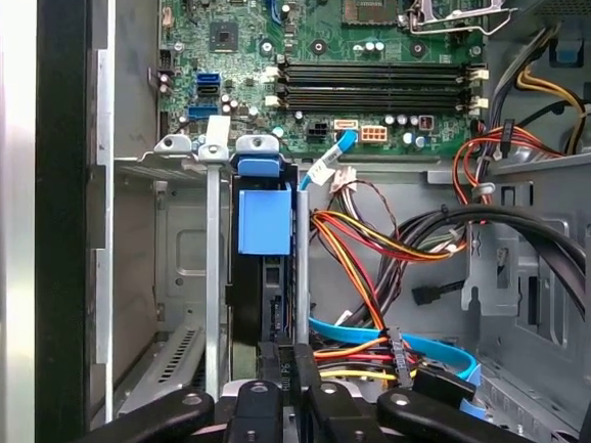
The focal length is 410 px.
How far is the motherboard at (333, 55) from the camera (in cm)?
30.8
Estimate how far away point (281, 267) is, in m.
0.170
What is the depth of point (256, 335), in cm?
16.8
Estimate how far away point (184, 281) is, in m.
0.319
